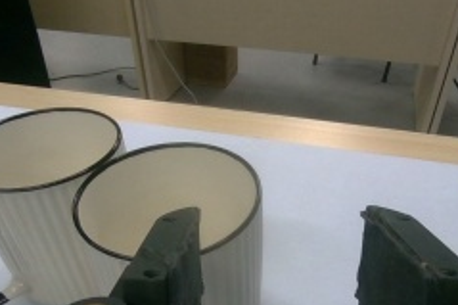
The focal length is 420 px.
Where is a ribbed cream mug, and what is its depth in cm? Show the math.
Position in the image: (25, 160)
Endpoints: (2, 121), (27, 296)
Size in pixels = √((27 − 2)² + (296 − 121)²) = 177 px
Physical size ≈ 10.5 cm
Distance from the camera = focal length × physical size / size in pixels = 420 × 10.5 / 177 = 24.9 cm
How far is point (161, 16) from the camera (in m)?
1.645
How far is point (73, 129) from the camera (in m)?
0.261
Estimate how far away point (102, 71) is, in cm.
230.1
